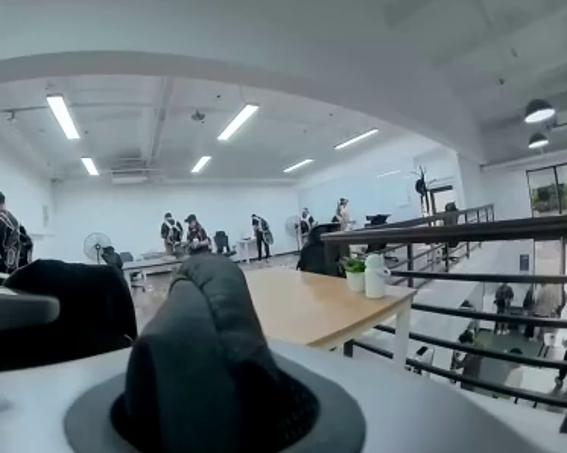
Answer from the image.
point x=367, y=98 distance to camera (m) = 2.14
closer one (point x=166, y=195, point x=63, y=104) = point x=63, y=104
measured depth of point x=209, y=90 (m) = 3.55
3D distance between point x=131, y=148 and point x=367, y=98 (m) = 5.29
point x=374, y=195 range from camera (m) = 6.34
